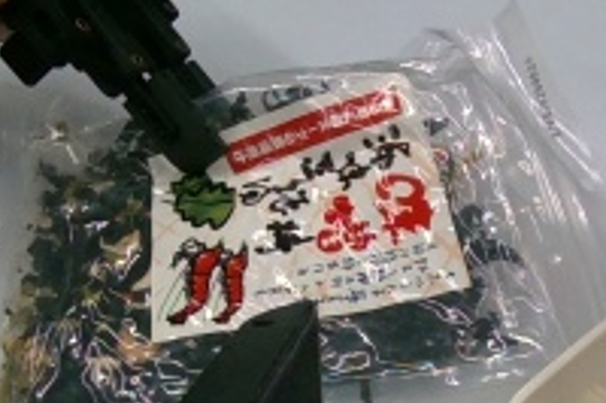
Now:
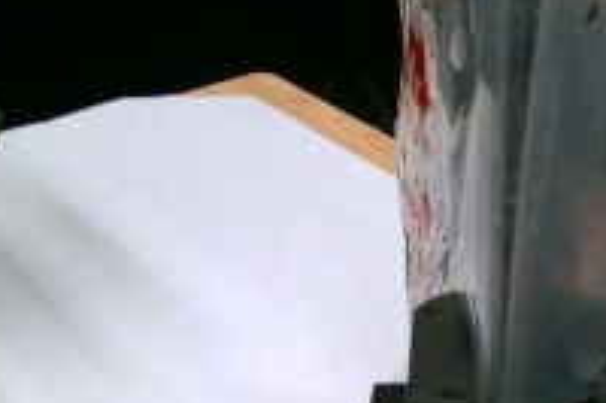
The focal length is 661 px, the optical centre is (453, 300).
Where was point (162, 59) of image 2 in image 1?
out of view
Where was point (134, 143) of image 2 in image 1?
out of view
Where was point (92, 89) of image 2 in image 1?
out of view
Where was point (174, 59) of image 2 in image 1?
out of view
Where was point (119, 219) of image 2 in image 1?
out of view
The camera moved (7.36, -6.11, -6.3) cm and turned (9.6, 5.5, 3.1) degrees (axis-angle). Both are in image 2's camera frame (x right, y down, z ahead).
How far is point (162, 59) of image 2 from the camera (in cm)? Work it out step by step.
In image 1: out of view, so can't triangulate
Estimated depth ≈ 138.4 cm
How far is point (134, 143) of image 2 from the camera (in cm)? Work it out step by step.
In image 1: out of view, so can't triangulate
Estimated depth ≈ 60.7 cm
